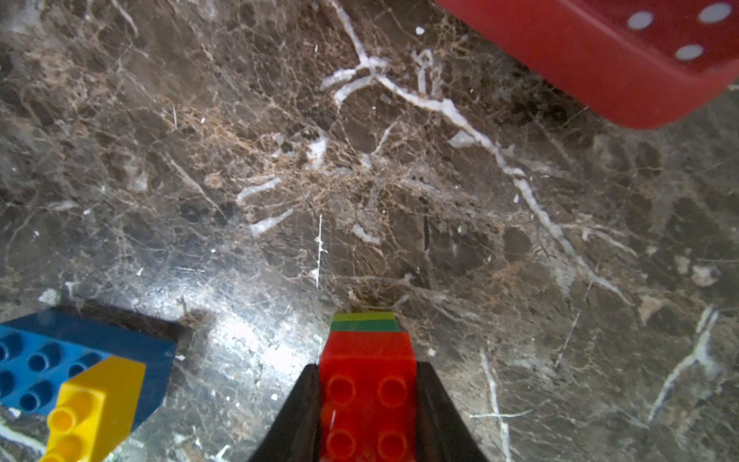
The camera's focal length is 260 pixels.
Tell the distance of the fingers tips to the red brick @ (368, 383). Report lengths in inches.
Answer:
0.5
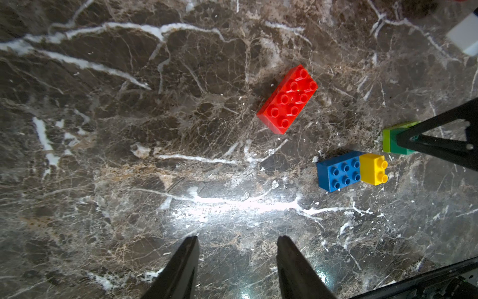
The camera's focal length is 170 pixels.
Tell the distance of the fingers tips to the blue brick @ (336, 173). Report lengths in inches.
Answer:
6.4
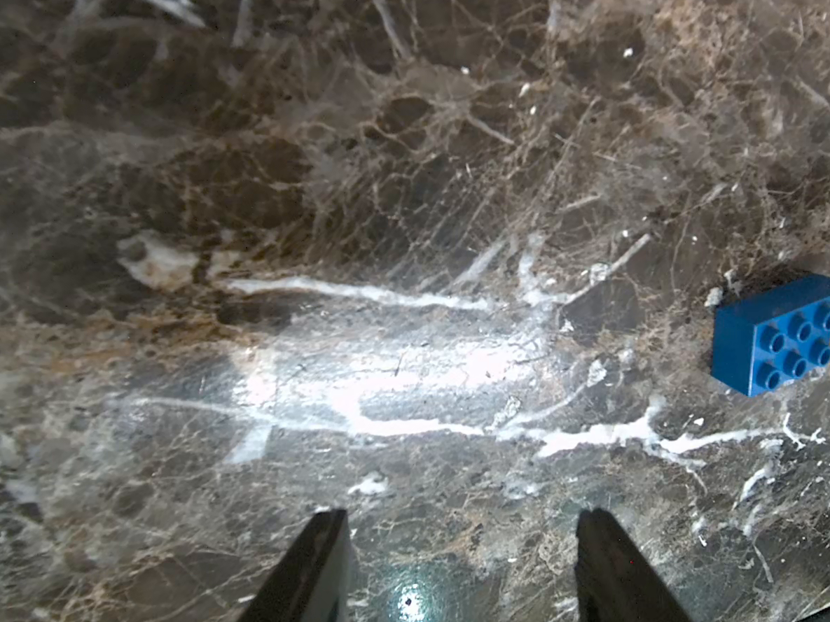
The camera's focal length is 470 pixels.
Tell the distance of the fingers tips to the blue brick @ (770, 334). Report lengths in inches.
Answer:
6.1
